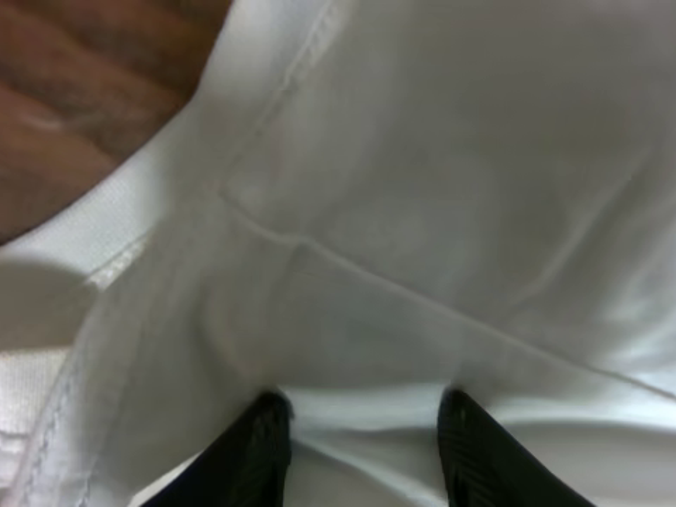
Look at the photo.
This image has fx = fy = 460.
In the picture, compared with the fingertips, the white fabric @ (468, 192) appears higher.
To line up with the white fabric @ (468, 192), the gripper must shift right.
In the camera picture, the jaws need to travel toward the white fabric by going up.
